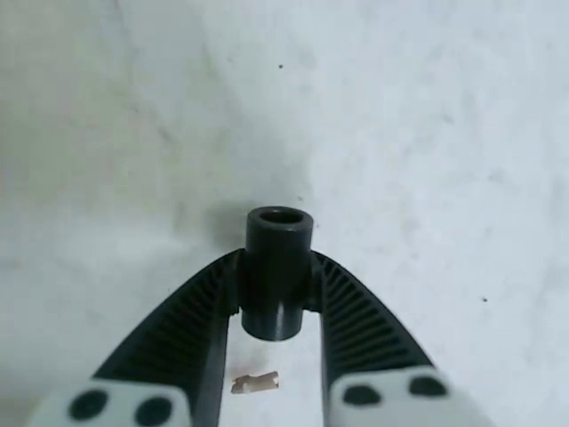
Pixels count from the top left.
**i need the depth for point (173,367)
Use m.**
roughly 0.087 m

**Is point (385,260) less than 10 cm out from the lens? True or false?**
false

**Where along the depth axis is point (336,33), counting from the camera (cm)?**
roughly 11.6 cm

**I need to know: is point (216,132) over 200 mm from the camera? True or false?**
false

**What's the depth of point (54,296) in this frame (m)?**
roughly 0.149 m

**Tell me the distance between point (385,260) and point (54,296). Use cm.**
roughly 12.2 cm

